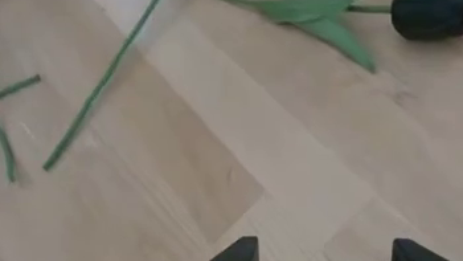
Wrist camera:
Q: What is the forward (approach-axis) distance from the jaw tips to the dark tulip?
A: 16.6cm.
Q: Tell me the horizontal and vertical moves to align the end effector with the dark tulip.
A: 7.1cm right, then 6.3cm up.
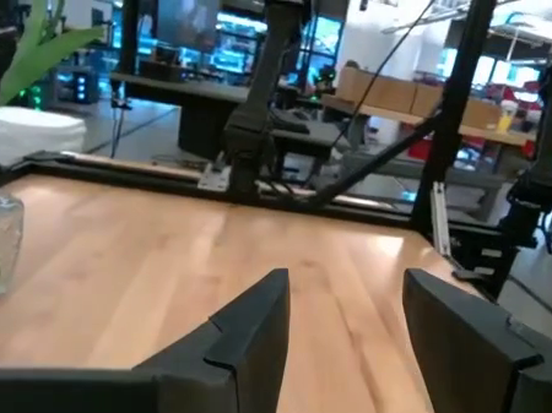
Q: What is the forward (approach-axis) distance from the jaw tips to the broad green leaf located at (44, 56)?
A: 25.0cm.
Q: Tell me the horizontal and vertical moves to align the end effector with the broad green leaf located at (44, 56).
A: 22.8cm left, then 7.4cm up.
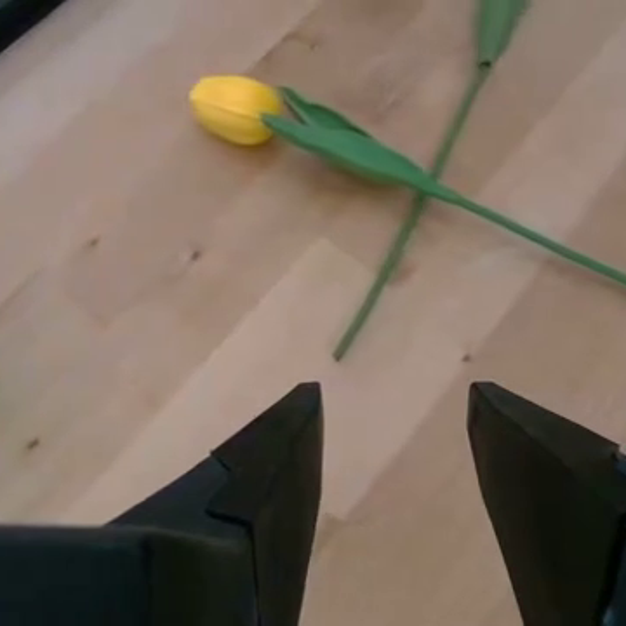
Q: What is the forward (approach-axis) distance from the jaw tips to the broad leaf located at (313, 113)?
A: 21.3cm.
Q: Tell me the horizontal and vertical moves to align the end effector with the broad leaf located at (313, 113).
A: 2.6cm left, then 5.6cm up.
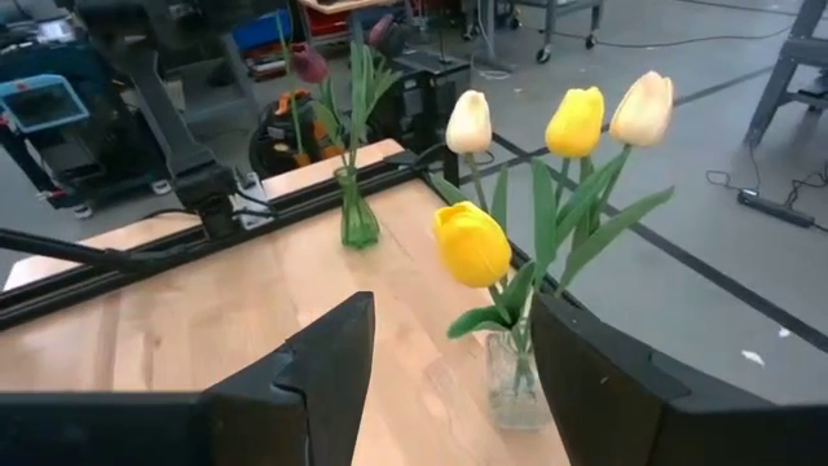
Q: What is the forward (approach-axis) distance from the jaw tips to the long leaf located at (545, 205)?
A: 19.3cm.
